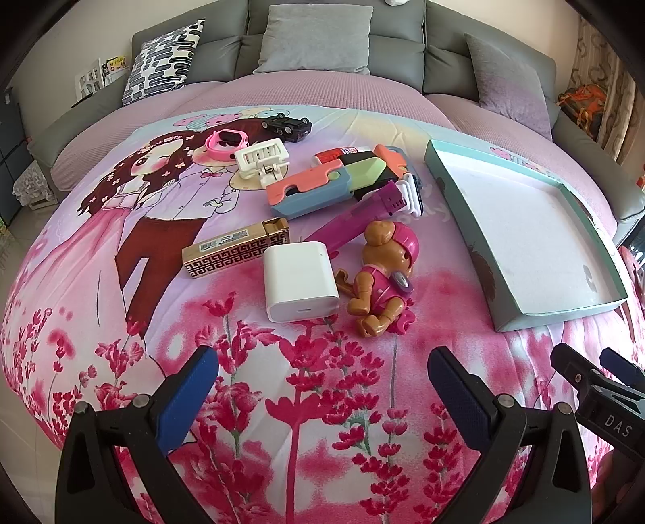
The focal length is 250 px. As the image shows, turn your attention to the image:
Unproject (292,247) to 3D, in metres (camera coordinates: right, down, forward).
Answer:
(-0.018, -0.019, 0.151)

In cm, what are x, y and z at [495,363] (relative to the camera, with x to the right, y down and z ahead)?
(11.6, 5.7, 12.8)

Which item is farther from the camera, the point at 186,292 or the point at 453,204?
the point at 453,204

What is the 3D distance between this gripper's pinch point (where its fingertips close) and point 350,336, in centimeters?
2.1

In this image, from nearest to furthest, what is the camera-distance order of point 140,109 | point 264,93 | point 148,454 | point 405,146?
point 148,454 < point 405,146 < point 264,93 < point 140,109

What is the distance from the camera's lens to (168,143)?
279 millimetres

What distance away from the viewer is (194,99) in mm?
485

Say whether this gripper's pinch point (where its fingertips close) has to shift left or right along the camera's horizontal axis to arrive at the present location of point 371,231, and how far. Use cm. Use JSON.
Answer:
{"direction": "right", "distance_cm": 3.1}

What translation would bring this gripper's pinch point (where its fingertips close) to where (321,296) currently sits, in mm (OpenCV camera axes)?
(0, -25, 2)

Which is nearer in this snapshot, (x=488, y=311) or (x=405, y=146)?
(x=488, y=311)

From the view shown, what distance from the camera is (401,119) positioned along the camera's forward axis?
13.96 inches

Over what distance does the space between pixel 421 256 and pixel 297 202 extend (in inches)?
4.14

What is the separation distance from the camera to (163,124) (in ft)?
1.129

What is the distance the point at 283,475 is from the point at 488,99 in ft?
3.443

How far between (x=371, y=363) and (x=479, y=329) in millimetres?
83

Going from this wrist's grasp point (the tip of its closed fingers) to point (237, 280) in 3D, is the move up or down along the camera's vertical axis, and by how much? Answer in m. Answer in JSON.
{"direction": "up", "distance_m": 0.033}

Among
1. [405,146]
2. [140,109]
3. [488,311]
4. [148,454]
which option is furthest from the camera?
[140,109]

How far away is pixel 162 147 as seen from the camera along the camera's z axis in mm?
273

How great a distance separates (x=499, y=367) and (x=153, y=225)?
302mm

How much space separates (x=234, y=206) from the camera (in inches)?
8.13

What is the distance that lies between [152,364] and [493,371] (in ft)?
0.717

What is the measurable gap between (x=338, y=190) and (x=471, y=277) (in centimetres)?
12.6

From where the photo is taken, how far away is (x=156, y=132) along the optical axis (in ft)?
1.043

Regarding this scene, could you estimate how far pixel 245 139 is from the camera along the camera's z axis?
10.02 inches

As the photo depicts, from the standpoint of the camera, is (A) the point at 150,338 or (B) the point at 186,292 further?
(B) the point at 186,292

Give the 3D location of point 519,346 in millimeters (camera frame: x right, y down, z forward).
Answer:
(146, 51, 134)

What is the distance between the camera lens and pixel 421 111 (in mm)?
432
